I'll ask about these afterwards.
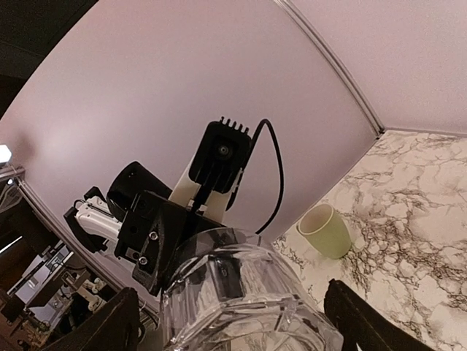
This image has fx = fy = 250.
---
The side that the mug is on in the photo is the right.
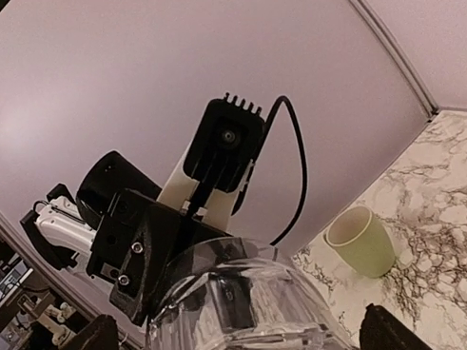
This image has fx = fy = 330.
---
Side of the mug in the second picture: right.
